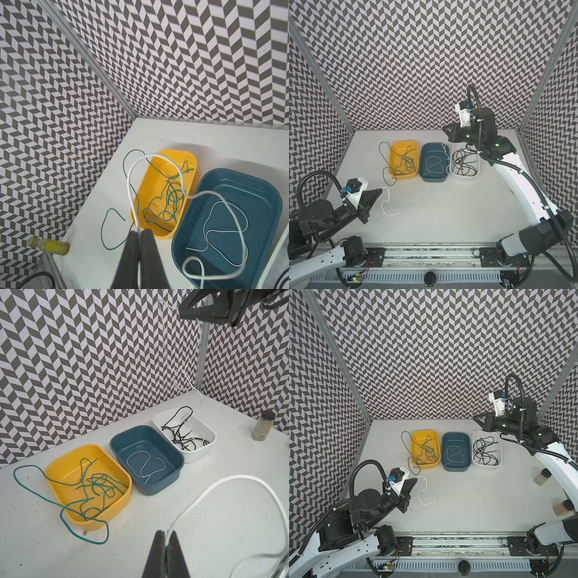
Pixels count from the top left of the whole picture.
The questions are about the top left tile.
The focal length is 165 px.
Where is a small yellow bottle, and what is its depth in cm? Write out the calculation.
Pixel: (51, 245)
Opposite edges: (28, 240), (68, 249)
Apparent size = √((68 − 28)² + (249 − 240)²) = 41 px
True size ≈ 15.9 cm
Depth = focal length × true size / apparent size = 165 × 15.9 / 41 = 64.0 cm
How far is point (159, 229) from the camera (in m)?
0.49
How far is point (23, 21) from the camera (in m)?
0.56
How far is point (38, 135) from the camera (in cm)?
64.7
